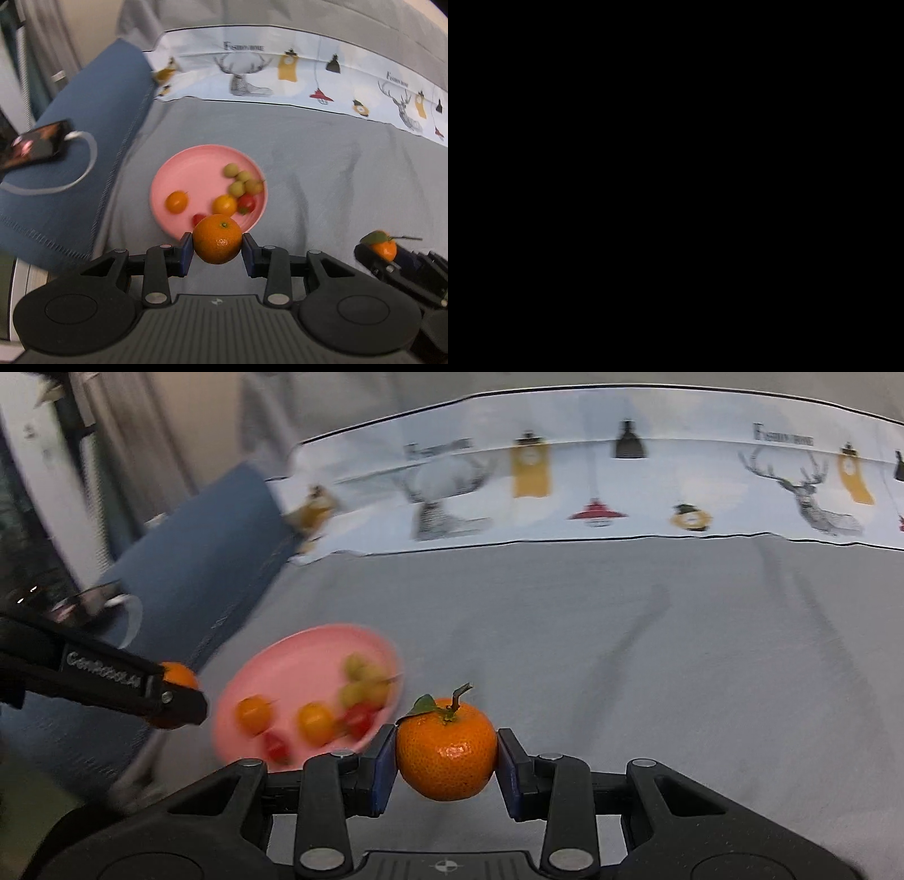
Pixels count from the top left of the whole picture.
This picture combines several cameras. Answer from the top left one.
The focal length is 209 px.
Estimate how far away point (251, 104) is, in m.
0.511
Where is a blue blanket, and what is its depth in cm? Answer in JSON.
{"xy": [93, 118], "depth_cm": 31.0}
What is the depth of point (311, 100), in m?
0.521
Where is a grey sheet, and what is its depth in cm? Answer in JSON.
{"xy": [336, 182], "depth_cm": 37.7}
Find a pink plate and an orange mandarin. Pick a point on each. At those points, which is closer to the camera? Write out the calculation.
Pink plate: at (191, 171), depth: about 39.1 cm
Orange mandarin: at (217, 239), depth: about 12.7 cm
Depths: 12.7 < 39.1
Answer: orange mandarin
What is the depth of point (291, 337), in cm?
4.2
